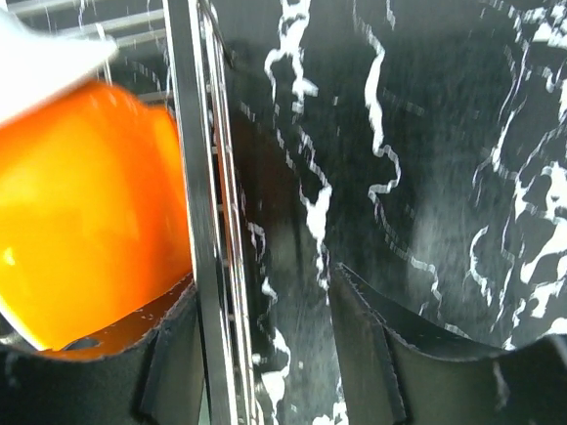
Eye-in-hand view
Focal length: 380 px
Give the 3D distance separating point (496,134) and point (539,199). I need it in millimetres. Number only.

39

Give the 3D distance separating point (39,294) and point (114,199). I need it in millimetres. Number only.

35

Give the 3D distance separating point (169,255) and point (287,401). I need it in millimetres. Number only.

145

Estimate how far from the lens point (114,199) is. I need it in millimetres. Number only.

121

